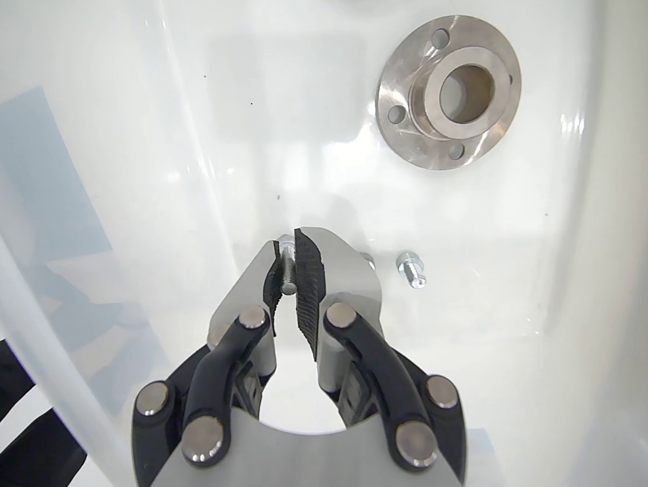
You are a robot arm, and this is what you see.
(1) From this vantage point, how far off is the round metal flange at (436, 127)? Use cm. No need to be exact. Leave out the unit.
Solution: 10
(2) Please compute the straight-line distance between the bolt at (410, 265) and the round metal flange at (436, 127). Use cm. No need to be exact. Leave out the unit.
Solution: 7
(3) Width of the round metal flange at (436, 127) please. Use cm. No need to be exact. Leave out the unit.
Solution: 5
